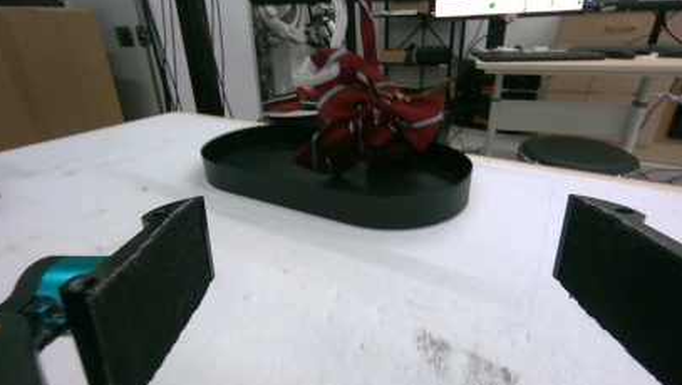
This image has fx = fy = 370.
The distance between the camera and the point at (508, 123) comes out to 180cm.
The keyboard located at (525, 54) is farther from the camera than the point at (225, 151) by 95cm.
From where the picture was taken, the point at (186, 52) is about 138cm away.
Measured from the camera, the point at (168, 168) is 43cm away.
